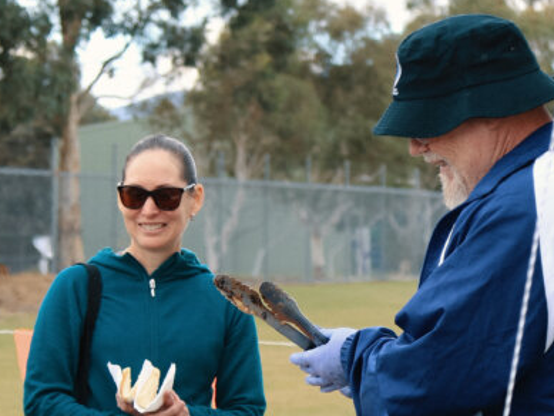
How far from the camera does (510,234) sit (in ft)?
8.09

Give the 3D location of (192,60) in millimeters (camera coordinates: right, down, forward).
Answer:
(-2070, -3612, 38190)

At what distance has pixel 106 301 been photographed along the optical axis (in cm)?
397

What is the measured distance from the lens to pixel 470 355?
2.42 metres

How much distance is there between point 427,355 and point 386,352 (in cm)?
10

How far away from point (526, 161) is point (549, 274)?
0.85ft

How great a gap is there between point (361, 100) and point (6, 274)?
83.9 feet

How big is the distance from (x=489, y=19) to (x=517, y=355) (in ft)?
2.07

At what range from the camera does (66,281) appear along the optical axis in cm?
394

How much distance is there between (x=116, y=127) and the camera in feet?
193

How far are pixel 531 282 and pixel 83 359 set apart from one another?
1.76 m

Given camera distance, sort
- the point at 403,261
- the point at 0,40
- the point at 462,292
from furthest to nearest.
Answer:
the point at 403,261
the point at 0,40
the point at 462,292

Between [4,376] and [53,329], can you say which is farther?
[4,376]

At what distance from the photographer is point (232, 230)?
39.5 m

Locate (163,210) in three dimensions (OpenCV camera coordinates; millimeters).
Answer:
(-296, 6, 4009)

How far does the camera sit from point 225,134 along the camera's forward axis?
4942cm

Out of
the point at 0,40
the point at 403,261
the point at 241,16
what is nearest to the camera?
the point at 0,40

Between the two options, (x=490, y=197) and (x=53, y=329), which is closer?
(x=490, y=197)

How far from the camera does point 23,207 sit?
107ft

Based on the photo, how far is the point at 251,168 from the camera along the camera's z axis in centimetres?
5174

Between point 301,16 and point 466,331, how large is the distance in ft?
137

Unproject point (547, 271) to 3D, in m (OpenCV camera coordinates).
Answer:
(0.42, 0.10, 2.43)

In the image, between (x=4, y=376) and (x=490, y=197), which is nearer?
(x=490, y=197)
